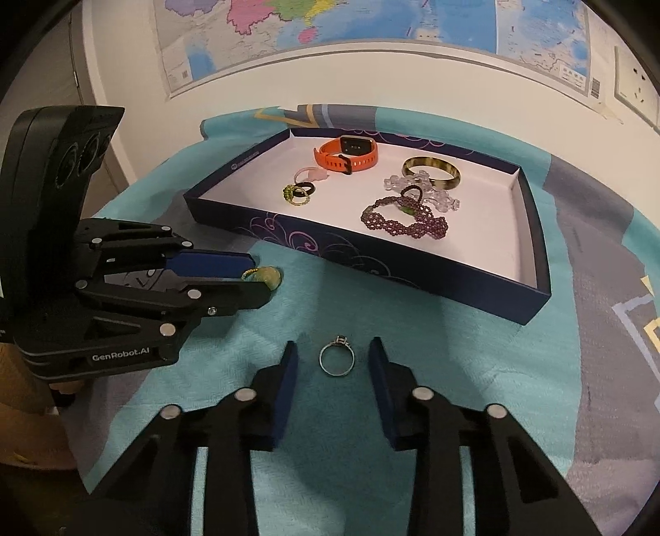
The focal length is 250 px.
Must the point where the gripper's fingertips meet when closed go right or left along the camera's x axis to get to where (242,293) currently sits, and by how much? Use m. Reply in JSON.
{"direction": "left", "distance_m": 0.050}

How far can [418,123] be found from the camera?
0.277 metres

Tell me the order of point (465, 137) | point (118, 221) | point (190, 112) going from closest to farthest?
point (118, 221)
point (465, 137)
point (190, 112)

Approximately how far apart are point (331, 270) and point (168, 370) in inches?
4.92

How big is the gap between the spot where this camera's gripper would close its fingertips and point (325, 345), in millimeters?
7

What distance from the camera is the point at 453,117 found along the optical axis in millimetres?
258

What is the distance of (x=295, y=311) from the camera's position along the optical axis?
148 mm

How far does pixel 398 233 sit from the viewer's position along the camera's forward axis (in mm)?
177

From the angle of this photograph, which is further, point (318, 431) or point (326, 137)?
point (326, 137)

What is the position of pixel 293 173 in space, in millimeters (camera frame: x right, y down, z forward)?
(-42, -122, 255)

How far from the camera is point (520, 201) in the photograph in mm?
181

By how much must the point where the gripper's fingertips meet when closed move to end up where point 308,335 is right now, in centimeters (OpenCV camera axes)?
(-1.4, -0.9, 0.8)

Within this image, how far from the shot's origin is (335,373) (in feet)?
0.399

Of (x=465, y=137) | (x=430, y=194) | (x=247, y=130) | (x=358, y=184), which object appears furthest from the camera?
(x=247, y=130)

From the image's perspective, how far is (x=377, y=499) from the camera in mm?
80

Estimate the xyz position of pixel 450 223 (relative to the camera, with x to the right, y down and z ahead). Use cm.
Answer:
(9.5, -5.0, 18.2)

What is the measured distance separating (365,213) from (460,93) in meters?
0.245

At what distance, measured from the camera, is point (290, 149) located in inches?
12.04

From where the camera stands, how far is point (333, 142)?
0.266 m

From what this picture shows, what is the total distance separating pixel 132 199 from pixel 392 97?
0.442m

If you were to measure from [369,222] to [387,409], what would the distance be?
14.4cm

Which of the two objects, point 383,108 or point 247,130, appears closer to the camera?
point 383,108

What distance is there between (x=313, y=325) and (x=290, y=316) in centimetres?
1.6

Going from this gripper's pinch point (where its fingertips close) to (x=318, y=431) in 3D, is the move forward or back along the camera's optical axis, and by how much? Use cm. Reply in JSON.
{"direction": "back", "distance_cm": 2.6}

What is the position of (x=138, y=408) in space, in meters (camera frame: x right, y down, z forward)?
(-0.121, 0.077, 0.109)

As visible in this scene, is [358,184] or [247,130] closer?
[358,184]

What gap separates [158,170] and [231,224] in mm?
360
